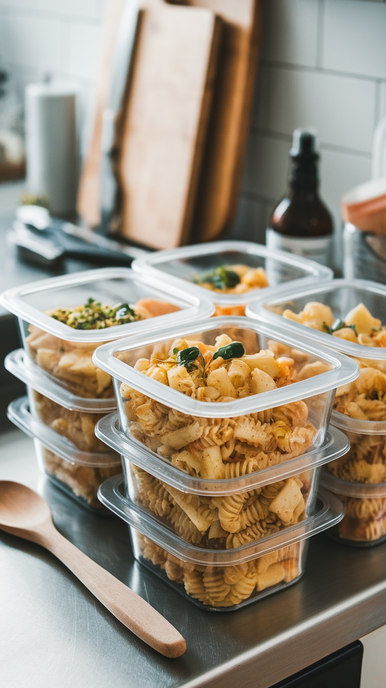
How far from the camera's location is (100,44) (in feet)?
5.05

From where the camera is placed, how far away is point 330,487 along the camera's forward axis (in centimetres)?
71

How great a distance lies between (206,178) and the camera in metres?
1.35

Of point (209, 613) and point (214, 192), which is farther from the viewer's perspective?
point (214, 192)

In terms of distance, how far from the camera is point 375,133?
112cm

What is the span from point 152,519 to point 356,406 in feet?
0.68

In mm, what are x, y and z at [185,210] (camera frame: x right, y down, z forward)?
(-13, -236, 1322)

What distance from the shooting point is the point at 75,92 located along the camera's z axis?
166cm

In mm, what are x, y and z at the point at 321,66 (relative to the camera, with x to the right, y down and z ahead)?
(208, -448, 1204)

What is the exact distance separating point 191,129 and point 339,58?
275 mm

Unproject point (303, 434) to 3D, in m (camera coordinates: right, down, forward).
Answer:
(0.09, 0.07, 0.61)

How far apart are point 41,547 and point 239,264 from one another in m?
0.48

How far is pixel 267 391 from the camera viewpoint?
0.60 meters

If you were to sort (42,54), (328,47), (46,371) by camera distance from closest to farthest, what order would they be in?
(46,371)
(328,47)
(42,54)

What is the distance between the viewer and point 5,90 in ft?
6.39

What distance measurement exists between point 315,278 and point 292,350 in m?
0.22

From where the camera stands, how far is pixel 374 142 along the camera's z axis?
3.75 feet

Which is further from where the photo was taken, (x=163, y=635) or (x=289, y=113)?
(x=289, y=113)

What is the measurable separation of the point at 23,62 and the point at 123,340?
1583 millimetres

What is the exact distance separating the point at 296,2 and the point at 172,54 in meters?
0.24

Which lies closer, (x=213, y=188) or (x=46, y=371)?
(x=46, y=371)

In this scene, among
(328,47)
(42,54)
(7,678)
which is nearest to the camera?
(7,678)

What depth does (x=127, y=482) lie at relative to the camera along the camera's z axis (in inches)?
26.6
